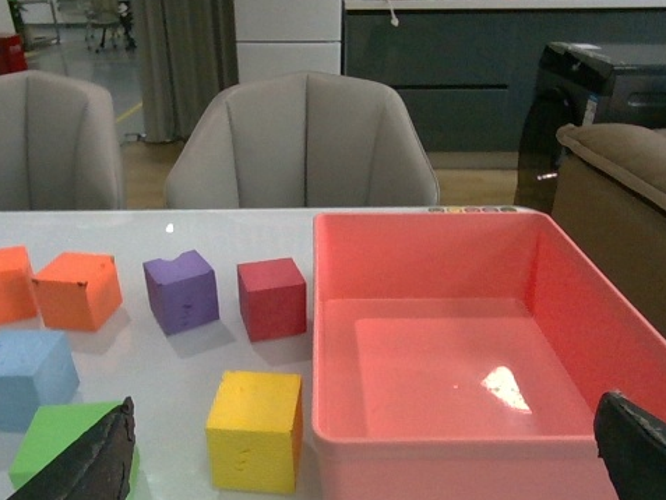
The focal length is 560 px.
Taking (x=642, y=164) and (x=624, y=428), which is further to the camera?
(x=642, y=164)

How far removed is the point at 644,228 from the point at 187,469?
1.33 metres

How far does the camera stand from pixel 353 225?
606 millimetres

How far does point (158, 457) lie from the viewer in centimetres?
42.3

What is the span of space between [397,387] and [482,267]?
193mm

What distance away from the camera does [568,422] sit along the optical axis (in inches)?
18.50

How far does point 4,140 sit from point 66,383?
0.74 meters

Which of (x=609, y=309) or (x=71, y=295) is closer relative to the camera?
(x=609, y=309)

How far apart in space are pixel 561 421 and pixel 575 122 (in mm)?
1749

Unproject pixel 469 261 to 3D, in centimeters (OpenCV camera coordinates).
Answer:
(15.0, 1.4, 62.5)

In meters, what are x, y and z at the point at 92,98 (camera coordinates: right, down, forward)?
(-0.442, -0.279, 1.012)

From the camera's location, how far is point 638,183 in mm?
1450

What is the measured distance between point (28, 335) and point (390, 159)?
0.73 m

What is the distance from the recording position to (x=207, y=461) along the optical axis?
0.42 metres

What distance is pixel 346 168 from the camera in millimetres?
1079

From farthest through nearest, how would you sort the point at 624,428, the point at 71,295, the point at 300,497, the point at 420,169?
the point at 420,169
the point at 71,295
the point at 300,497
the point at 624,428

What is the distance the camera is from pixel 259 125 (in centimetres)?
106.2

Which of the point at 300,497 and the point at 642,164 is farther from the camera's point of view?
the point at 642,164

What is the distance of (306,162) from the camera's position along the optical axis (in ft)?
3.59

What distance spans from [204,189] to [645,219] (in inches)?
42.05

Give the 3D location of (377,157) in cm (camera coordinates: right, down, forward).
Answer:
(8.2, -17.2, 106.0)

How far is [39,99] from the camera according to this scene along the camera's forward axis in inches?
40.20

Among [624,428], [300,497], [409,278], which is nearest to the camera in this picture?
[624,428]
